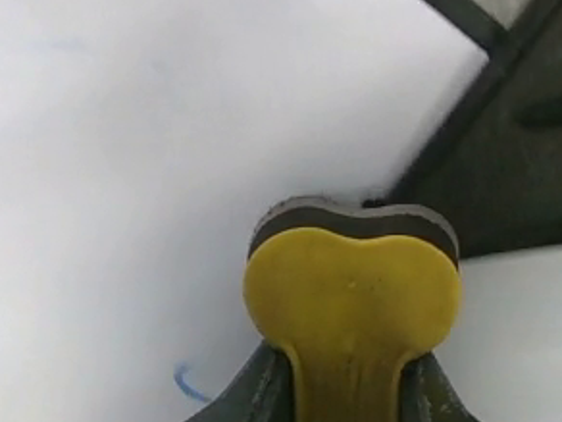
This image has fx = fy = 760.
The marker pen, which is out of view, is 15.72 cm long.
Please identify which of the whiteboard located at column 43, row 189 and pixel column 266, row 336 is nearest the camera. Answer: Pixel column 266, row 336
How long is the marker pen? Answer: 15.72 cm
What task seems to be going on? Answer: The gripper seems to be wiping marks off a white surface with an eraser.
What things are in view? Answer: A yellow eraser with a dark and grey pad, a white surface with a blue mark, dark gripper fingers and a dark object at the upper right.
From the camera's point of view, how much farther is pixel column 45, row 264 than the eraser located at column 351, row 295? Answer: 0.057 meters
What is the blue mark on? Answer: The white surface
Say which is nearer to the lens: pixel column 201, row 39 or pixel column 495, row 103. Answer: Pixel column 495, row 103
